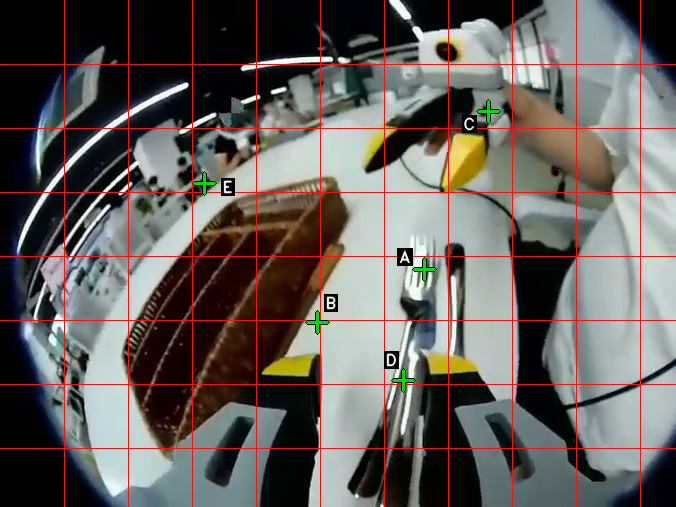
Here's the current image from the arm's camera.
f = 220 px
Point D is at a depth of 5.1 in.
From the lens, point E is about 93.6 in away.
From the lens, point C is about 5.0 in away.
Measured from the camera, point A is 7.3 in away.
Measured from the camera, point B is 7.2 in away.
